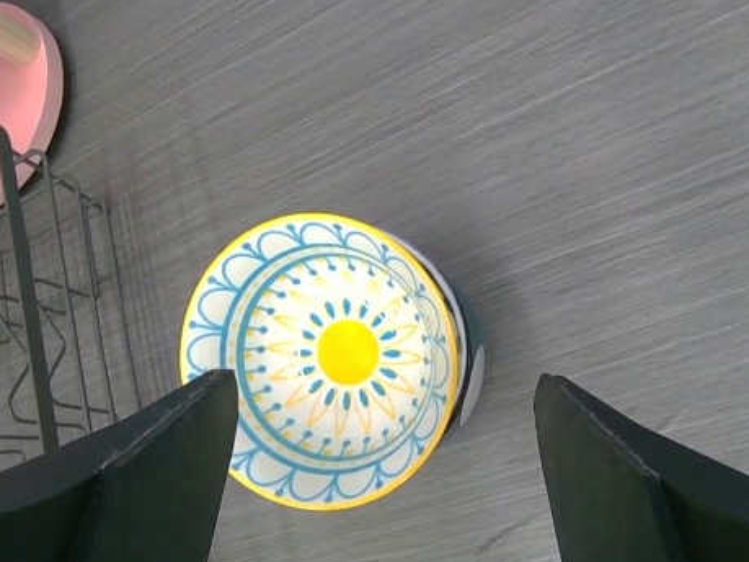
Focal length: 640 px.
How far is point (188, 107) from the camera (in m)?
0.46
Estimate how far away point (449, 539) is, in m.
0.35
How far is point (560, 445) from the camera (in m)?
0.13
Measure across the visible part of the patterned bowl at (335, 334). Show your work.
Actual size ≈ 12.1 cm
Edge pixels: (256, 227), (392, 489)
Size in the image = √((392 − 256)² + (489 − 227)²) = 295 px
